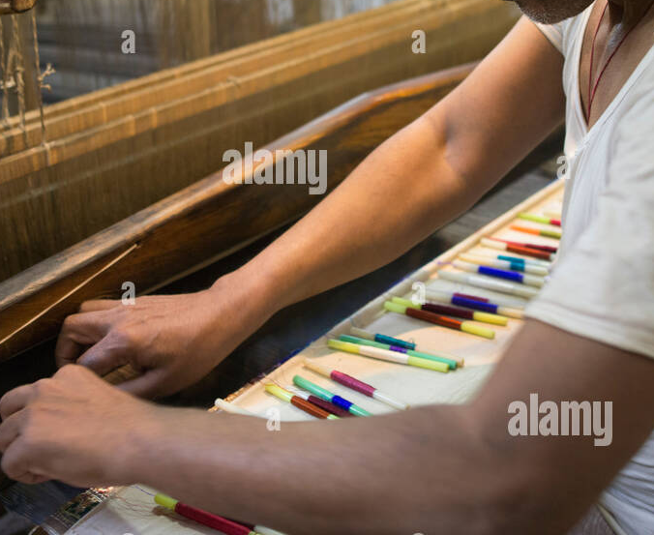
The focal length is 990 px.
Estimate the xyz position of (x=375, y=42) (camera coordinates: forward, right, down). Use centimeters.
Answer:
(204, 10, -47)

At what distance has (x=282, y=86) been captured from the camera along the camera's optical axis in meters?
1.80

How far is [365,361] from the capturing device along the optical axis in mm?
1261

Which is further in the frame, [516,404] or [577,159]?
[577,159]

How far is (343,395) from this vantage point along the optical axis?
3.89 feet

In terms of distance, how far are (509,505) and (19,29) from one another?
3.63 ft

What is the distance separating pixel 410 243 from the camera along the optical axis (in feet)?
4.48

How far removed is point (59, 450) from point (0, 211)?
586mm

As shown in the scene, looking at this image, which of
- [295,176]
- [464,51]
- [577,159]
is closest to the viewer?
[577,159]

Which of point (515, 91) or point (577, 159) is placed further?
point (515, 91)

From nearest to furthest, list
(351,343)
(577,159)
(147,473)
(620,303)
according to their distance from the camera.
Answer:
(620,303), (147,473), (577,159), (351,343)

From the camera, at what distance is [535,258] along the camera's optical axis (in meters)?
1.57

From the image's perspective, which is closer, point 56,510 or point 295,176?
point 56,510

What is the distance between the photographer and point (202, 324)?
1143mm

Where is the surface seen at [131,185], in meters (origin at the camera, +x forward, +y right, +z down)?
(1.55, -0.31, -0.13)

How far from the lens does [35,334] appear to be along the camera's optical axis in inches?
47.1

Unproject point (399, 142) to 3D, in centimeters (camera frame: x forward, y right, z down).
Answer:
(133, 10, -17)

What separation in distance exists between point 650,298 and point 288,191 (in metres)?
0.95

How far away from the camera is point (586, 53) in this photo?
1.13m

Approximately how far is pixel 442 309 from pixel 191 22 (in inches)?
48.6

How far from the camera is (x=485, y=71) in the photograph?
4.33 feet

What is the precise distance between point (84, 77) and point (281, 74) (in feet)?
3.70

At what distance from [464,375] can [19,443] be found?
0.57m
